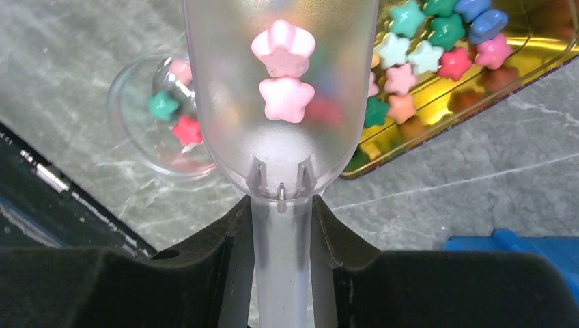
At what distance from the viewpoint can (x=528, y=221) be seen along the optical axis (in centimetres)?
28.7

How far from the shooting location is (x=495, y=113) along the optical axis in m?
0.242

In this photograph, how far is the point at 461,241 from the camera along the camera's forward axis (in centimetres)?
28.1

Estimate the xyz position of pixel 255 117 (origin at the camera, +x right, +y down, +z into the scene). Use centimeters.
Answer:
(-1.5, -1.7, 10.9)

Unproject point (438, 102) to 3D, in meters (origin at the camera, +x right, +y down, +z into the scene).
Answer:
(0.110, -0.046, 0.226)

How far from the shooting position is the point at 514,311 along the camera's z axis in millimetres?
29

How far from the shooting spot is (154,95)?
0.783 ft

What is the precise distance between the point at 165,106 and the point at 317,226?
0.177 metres

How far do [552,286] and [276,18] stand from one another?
0.096 meters

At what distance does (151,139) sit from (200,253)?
0.210 m

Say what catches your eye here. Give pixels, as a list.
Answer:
- clear plastic scoop (278,89)

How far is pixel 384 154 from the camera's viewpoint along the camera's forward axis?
211 millimetres

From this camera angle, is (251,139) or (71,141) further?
(71,141)

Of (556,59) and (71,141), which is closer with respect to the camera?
(556,59)

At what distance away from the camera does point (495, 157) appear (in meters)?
0.258

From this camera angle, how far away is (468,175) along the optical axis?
10.46 inches

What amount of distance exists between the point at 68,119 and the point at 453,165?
335mm

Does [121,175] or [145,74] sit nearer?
[145,74]
